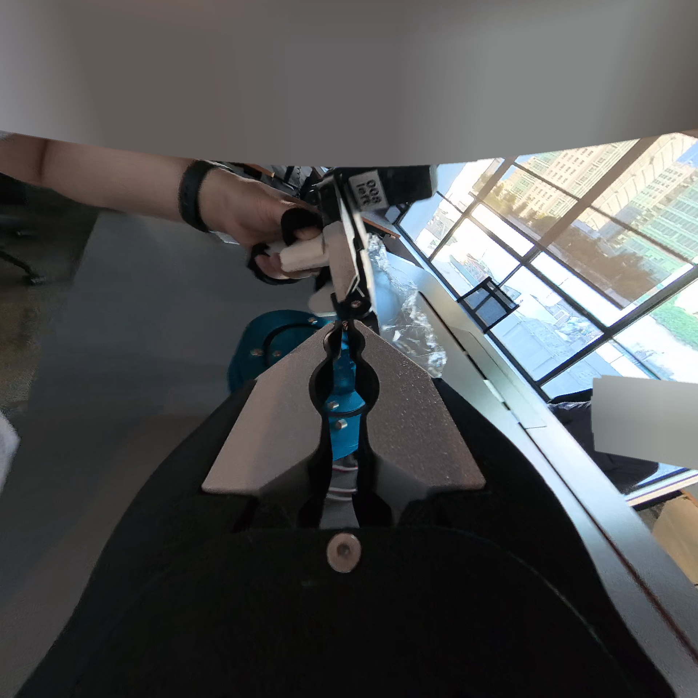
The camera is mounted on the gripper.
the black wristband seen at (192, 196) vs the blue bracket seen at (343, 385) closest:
the blue bracket
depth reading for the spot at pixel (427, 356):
48.4 cm
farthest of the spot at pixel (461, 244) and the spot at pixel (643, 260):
the spot at pixel (461, 244)
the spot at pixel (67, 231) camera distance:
178.1 cm
